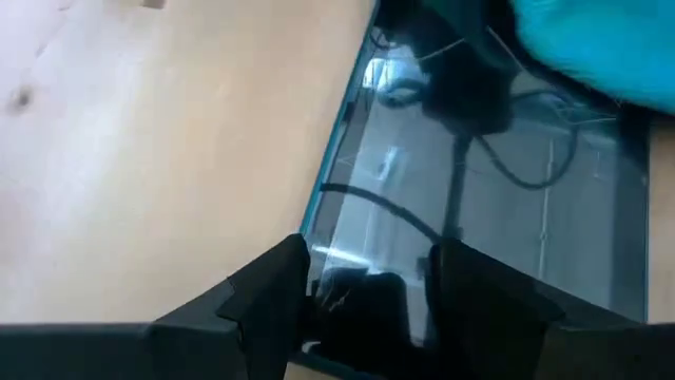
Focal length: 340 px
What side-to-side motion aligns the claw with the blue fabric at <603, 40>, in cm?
right: 8.9 cm
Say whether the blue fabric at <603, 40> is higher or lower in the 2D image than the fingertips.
higher
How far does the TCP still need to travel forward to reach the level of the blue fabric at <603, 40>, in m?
0.043 m
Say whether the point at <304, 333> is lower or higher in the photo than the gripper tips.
lower
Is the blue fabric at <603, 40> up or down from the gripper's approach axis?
up
